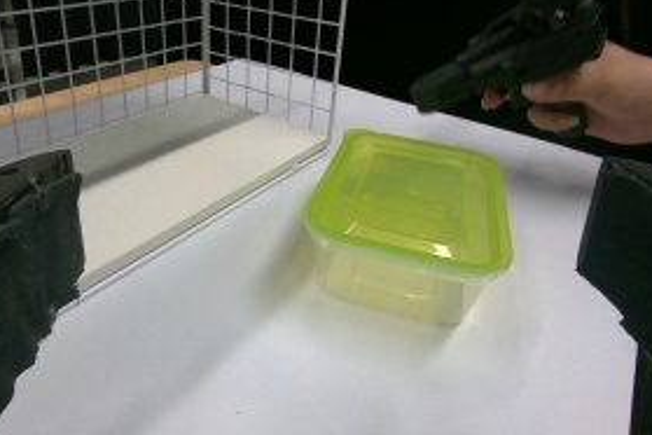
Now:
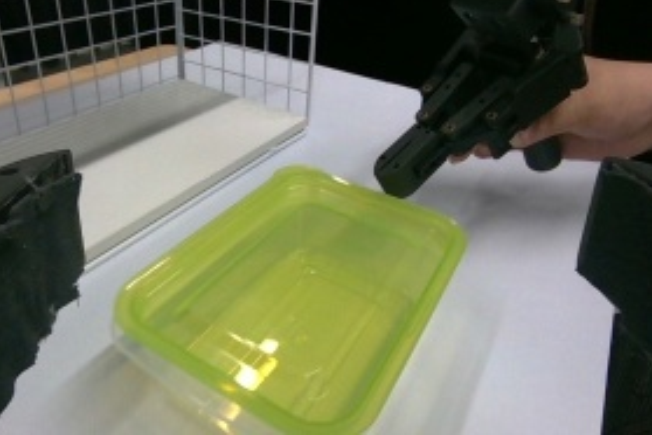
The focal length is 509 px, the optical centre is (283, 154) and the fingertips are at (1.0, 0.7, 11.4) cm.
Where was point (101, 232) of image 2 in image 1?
[118, 249]
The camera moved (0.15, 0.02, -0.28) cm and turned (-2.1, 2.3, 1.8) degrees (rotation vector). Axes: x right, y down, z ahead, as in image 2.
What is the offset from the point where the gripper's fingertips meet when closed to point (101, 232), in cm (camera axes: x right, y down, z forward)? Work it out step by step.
In image 1: (118, 249)
Lens distortion: small
Corrected for the turn = (118, 249) rotated by (2.1, -2.3, -1.8) degrees = (99, 236)
Shift in y = 236 - 232 = 4 px, too small to triangulate
Estimated depth ≈ 29.6 cm
Right of the camera = (x - centre x) × depth / focal length = (101 - 283) × 29.6 / 509 = -10.6 cm
Down from the camera = (y - centre y) × depth / focal length = (232 - 154) × 29.6 / 509 = 4.5 cm
From the fingertips = (right, down, depth) - fingertips = (-10.6, 4.5, 29.6) - (1.0, 0.7, 11.4) = (-11.6, 3.8, 18.2) cm
Between the fingers? no
